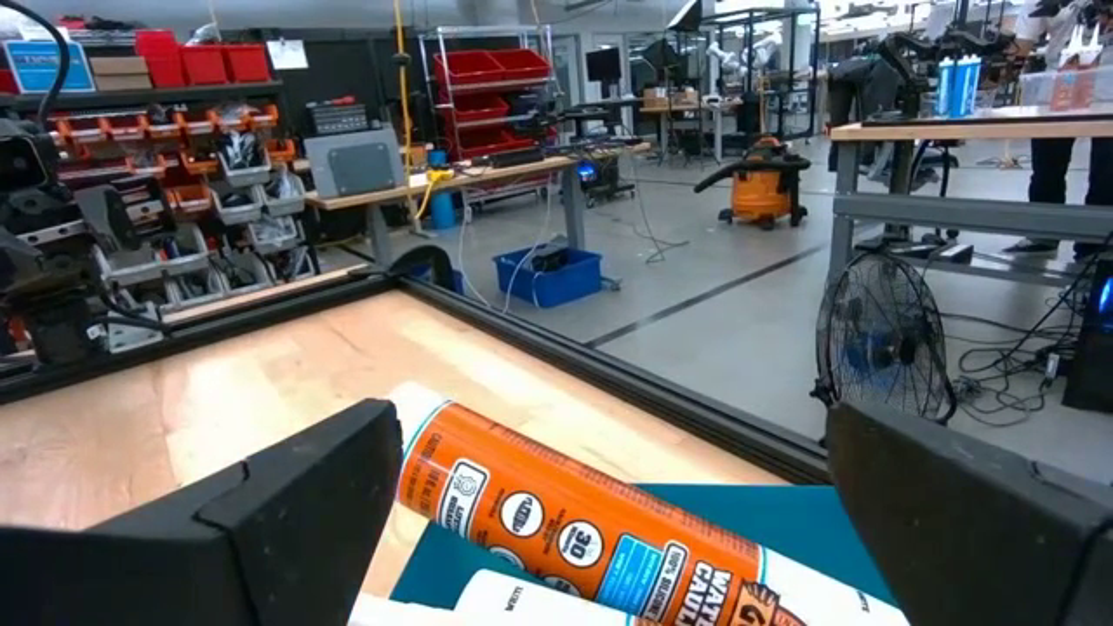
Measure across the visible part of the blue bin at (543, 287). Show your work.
True size ≈ 55.4 cm
Opposite edges: (498, 278), (600, 278)
Size in the image = 600 − 498 = 102 px
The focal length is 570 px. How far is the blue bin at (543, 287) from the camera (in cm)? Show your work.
Distance = focal length × true size / size in the image = 570 × 55.4 / 102 = 309.6 cm
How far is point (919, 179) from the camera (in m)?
2.802
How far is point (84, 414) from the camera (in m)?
0.520
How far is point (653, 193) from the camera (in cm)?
505.4
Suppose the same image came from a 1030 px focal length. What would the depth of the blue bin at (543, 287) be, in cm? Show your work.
Distance = focal length × true size / size in the image = 1030 × 55.4 / 102 = 559.4 cm
